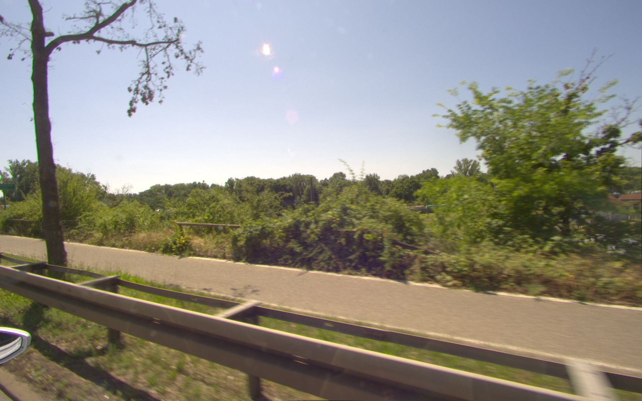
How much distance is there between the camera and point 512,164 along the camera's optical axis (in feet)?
20.1

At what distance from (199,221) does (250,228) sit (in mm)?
3358

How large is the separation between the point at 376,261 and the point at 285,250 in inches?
79.8

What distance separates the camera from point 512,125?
20.6 ft

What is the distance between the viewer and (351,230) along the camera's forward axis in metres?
6.22

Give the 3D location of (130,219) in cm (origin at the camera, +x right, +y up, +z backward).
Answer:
(-625, -40, -1076)

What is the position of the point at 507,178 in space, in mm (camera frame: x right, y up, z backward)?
(3815, 561, -6744)

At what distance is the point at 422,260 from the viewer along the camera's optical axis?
5468mm

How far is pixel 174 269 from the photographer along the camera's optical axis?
6.89 metres

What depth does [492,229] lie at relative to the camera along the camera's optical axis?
7162mm

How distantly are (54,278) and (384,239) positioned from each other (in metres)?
5.53

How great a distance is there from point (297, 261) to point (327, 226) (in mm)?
943

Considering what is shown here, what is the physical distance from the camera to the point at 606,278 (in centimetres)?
429

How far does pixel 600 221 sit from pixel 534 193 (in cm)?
374

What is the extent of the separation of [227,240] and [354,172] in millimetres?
3999

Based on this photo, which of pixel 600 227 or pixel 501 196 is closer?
pixel 501 196

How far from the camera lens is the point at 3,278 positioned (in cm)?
423

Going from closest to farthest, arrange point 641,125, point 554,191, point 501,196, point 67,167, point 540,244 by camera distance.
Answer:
point 554,191, point 540,244, point 501,196, point 641,125, point 67,167

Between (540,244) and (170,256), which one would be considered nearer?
(540,244)

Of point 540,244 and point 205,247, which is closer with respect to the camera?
point 540,244

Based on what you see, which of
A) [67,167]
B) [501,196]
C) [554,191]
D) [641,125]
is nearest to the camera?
[554,191]

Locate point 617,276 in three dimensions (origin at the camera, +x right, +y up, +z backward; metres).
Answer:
(3.79, -0.86, -4.21)

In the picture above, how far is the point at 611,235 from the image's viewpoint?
738 centimetres
